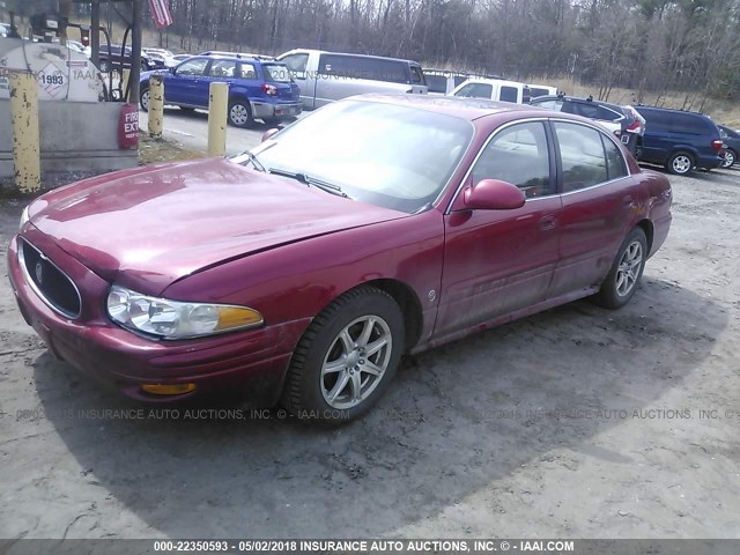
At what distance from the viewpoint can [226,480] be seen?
282cm

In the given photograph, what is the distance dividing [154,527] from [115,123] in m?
6.55

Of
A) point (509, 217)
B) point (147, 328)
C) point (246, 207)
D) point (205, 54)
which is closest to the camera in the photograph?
point (147, 328)

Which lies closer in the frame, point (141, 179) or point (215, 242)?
point (215, 242)

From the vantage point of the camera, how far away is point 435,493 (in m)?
2.91

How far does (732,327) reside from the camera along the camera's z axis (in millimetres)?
5535

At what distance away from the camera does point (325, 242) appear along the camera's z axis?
10.0 feet

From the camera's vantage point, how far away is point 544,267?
4.32 meters

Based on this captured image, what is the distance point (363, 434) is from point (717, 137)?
56.3ft

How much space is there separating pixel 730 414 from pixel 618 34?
45412mm

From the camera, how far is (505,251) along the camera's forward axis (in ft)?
12.9

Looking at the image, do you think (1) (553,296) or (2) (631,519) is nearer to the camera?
(2) (631,519)

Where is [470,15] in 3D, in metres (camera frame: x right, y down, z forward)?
(7.44, -19.48, 49.00)

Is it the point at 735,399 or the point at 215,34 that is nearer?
the point at 735,399

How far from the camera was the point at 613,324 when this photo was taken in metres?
5.25

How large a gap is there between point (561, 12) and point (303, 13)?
65.1ft

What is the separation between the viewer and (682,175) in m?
17.4

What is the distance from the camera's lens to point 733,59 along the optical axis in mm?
40812

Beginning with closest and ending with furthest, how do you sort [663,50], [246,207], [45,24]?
[246,207] → [45,24] → [663,50]

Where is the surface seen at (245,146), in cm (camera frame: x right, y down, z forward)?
(-245, -259, 1299)

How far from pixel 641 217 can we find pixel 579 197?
106 cm

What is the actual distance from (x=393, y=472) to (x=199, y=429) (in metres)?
0.95

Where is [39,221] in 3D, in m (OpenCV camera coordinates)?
(-1.65, -0.28, 3.30)
